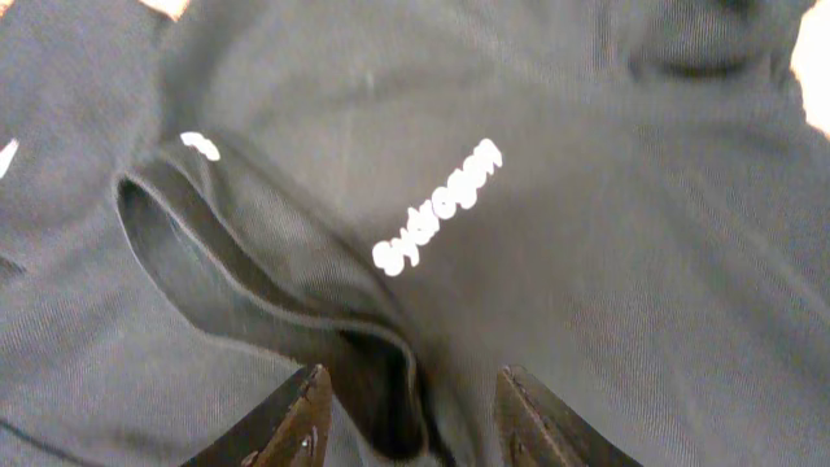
Needed: the hand-frame displacement taking the fingertips to the lettering @ (436, 206). (Unit: inches)
For the tool tip to get to the lettering @ (436, 206), move it 0.4 in to the right, 0.5 in up and 3.2 in forward.

